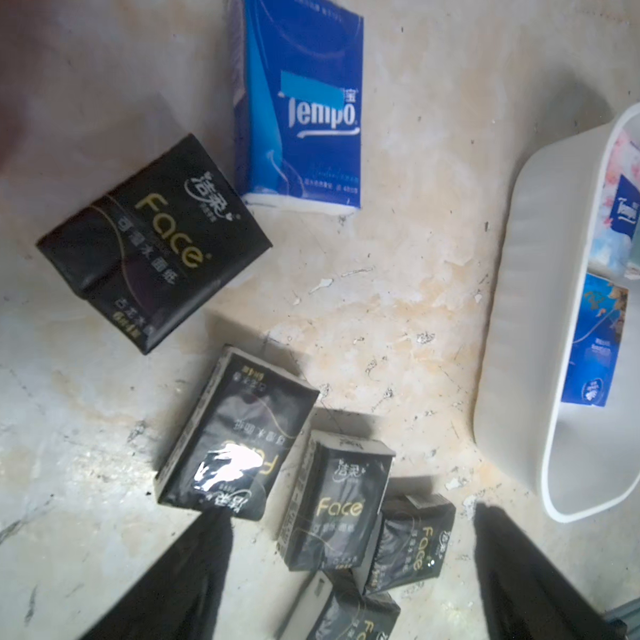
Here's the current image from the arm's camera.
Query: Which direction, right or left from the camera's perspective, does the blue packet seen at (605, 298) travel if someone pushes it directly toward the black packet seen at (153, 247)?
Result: left
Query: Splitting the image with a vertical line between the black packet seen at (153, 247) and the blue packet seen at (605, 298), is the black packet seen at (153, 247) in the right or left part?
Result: left
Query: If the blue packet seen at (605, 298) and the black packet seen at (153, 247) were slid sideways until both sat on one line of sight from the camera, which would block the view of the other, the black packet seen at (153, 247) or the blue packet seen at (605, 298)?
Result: the black packet
